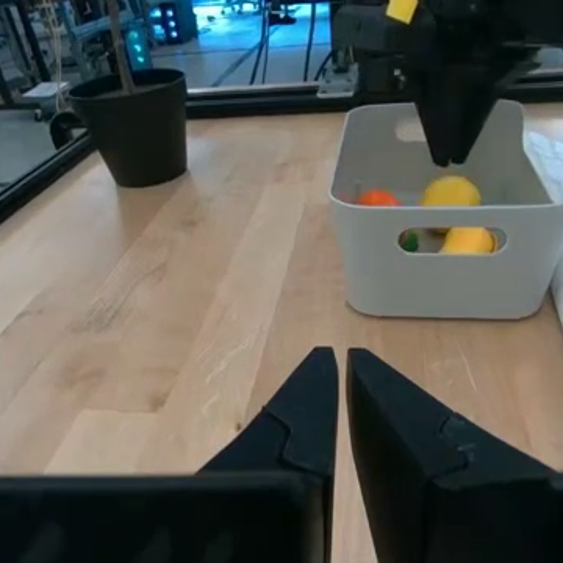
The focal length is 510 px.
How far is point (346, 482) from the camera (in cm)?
23.1
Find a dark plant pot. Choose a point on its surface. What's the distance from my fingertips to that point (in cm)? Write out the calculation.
Where the fingertips would meet: at (345, 375), depth: about 11.0 cm
Dark plant pot: at (135, 122), depth: about 48.8 cm
Ahead = object depth - fingertip depth = 48.8 - 11.0 = 37.8 cm
Right of the fingertips: about -16.8 cm
Down from the fingertips: about -17.8 cm
Straight-line distance = sqrt(ahead^2 + right^2 + down^2) = sqrt(37.8^2 + (-16.8)^2 + (-17.8)^2) = 45.0 cm
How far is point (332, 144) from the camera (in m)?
0.603
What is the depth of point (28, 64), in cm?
390.0
